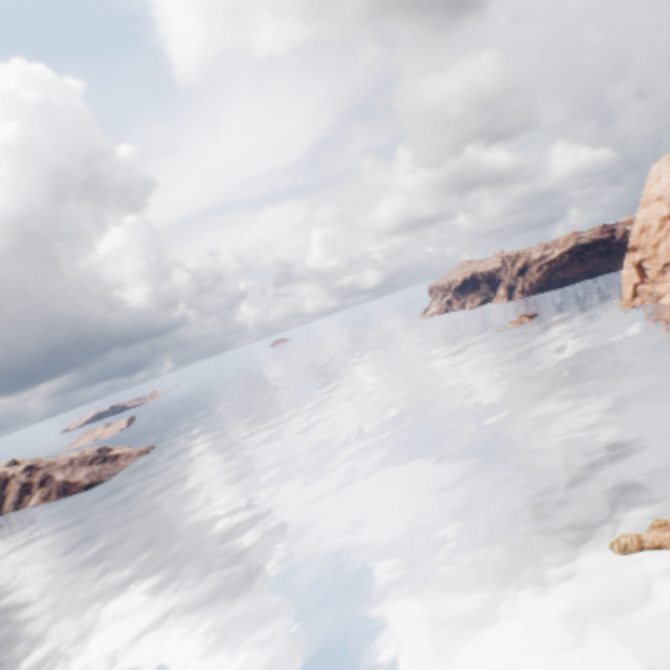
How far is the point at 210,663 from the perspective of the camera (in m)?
47.1

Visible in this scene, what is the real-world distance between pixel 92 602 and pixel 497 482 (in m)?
48.5

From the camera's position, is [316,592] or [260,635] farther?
[316,592]

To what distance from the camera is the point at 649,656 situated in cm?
3129

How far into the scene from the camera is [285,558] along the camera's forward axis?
60943 millimetres

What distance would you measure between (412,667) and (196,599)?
29.3 m

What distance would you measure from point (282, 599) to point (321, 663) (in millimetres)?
11847

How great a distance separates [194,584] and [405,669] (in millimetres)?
32200

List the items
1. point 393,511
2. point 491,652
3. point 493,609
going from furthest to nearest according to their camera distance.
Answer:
point 393,511
point 493,609
point 491,652

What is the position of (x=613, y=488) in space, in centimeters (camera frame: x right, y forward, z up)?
(2483, 4986, -1353)

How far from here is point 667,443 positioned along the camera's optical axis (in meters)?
54.2

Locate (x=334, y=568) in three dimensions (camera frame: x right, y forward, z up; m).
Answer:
(0.10, 54.72, -22.07)

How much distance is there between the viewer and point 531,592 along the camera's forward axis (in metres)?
40.5

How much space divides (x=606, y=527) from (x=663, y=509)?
4630 mm

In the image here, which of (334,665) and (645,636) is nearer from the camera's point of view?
(645,636)

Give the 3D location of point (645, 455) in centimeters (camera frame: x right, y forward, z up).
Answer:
(2977, 5340, -1147)

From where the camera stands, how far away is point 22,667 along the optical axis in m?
59.0

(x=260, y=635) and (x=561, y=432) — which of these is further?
(x=561, y=432)

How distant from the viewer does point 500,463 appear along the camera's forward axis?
64.1 m

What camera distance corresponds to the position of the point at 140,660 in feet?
170

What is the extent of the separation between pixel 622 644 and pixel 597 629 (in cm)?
195

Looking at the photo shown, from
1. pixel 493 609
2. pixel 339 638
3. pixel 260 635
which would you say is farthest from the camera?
pixel 260 635

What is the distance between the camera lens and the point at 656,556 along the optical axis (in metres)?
39.1
